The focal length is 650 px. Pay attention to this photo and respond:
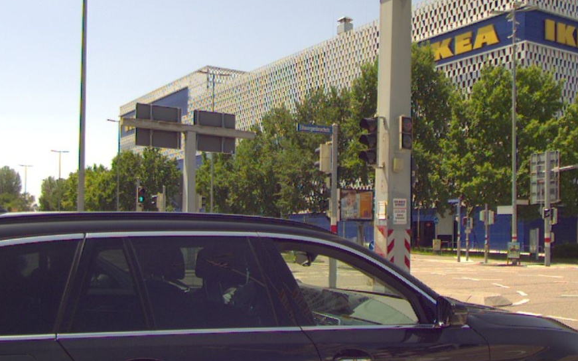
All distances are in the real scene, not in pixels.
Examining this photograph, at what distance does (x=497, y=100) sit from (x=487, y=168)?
8920 millimetres

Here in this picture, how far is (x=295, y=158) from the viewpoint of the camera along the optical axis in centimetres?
7211

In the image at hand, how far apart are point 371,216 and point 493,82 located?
156 ft

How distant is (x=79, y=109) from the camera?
22876 mm

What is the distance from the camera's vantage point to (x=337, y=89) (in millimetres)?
77873

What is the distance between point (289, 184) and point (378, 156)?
59.4m

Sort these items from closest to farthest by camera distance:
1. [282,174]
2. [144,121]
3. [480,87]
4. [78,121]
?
1. [78,121]
2. [144,121]
3. [480,87]
4. [282,174]

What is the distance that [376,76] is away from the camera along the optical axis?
38.8 ft

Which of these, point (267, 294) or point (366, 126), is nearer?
point (267, 294)

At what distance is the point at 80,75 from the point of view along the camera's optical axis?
23.0 m

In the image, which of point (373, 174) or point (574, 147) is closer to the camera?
point (373, 174)

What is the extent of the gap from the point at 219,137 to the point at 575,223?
57.3 m

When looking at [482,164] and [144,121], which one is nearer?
[144,121]

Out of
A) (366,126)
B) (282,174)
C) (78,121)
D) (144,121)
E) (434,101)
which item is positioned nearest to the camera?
(366,126)

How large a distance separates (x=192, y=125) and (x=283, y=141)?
52419 mm

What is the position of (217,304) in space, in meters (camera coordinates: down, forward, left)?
(0.72, 3.91, 0.44)

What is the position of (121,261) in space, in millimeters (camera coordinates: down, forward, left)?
(297, 2447, 643)

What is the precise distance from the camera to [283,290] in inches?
174

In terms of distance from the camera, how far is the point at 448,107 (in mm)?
57468

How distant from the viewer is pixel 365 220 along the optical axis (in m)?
13.4

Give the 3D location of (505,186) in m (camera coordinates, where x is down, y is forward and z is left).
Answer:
(0.55, 53.29, -16.92)

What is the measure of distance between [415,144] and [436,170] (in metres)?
2.99

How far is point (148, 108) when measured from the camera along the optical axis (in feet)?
91.0
